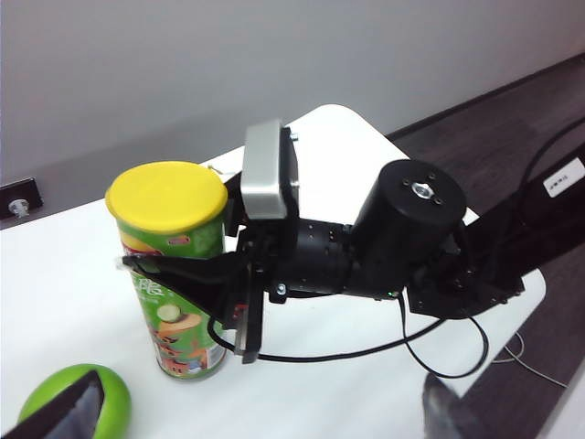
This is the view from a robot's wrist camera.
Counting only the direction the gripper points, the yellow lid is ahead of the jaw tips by 0.176 m.
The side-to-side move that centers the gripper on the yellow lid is 0.083 m left.
